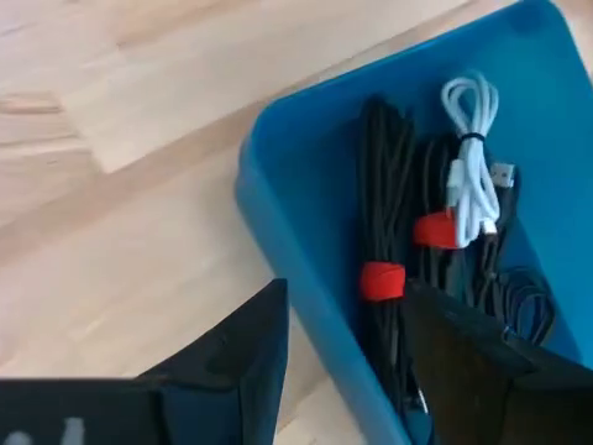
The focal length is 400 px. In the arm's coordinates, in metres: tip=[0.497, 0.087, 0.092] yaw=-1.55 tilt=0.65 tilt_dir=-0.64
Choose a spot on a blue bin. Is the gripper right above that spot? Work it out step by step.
Blue bin: pixel (290, 267)
Spot straight below the gripper: (253, 287)
Gap right in the picture ≈ 0.006 m
Gap up in the picture ≈ 0.009 m
Picture right, in the arm's axes = (cos(yaw), sin(yaw)) = (cos(-1.55), sin(-1.55)) = (0.021, -1.000)
Picture up, in the arm's axes = (-sin(yaw), cos(yaw)) = (1.000, 0.021)
Move = gap right × picture right + gap up × picture up = 0.006 × (0.021, -1.000) + 0.009 × (1.000, 0.021) = (0.009, -0.006) m
Target = tip + move = (0.497, 0.087) + (0.009, -0.006) = (0.506, 0.081) m
Length of the move = √(0.009² + (-0.006)²) = 0.011 m
Lined up (within 0.02 m)? 0.011 < 0.02, so yes
